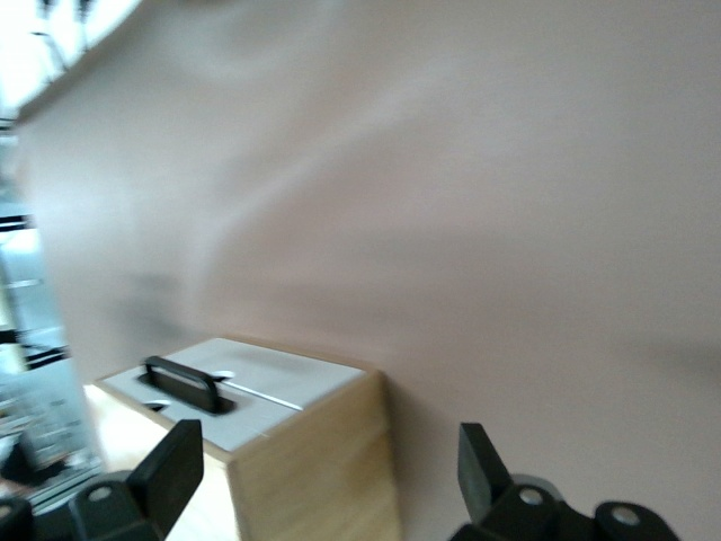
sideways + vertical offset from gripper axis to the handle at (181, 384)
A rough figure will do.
The gripper should go 19 centimetres to the left and 11 centimetres down.

